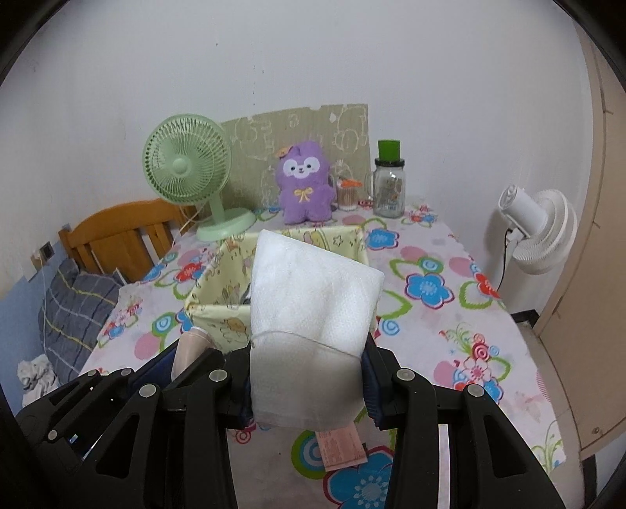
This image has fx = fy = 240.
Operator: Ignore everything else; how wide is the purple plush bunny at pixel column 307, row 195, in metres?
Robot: 0.124 metres
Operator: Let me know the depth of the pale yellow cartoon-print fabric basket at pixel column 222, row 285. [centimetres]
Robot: 30.4 centimetres
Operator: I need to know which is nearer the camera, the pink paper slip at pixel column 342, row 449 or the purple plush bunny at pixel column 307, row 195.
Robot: the pink paper slip
